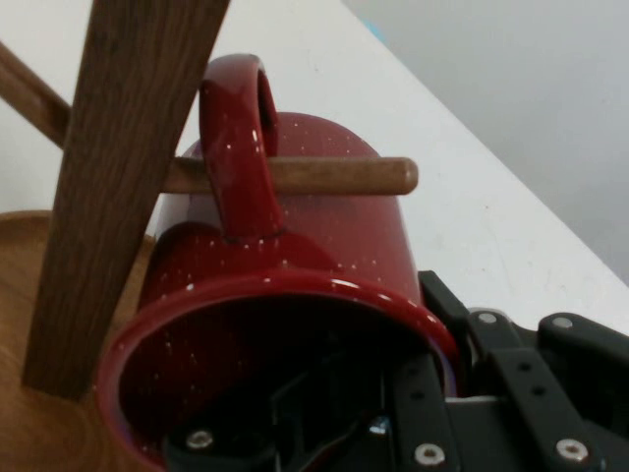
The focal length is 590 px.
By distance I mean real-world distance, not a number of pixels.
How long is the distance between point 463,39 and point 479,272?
0.513 metres

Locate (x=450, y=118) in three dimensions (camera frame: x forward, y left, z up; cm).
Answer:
(51.3, -11.7, 10.1)

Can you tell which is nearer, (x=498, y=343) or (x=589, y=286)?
(x=498, y=343)

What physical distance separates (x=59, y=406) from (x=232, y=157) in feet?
0.466

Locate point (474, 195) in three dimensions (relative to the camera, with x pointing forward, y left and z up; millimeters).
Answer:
(458, -122, 31)

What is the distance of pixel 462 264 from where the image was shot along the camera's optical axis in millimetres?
403

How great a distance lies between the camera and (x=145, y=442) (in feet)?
0.516

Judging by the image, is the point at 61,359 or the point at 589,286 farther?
the point at 589,286

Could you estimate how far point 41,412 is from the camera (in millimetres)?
218

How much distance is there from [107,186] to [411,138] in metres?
0.356

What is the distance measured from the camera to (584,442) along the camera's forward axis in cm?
9.3

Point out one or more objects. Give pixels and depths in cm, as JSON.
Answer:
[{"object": "red mug", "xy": [295, 245], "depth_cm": 13.4}, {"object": "wooden peg", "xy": [339, 176], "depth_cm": 14.2}]

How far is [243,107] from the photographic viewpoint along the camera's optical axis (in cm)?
13.4

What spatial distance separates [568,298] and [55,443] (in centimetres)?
35.4

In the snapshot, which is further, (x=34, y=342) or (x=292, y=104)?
(x=292, y=104)

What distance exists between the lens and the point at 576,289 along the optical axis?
0.445 metres

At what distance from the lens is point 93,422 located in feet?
0.735

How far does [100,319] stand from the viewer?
18.2 cm
